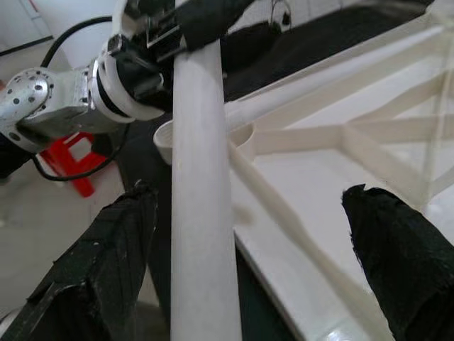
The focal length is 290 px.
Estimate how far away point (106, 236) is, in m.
0.07
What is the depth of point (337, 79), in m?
0.38
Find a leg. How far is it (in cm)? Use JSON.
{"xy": [202, 214], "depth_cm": 13.8}
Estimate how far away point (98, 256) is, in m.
0.07
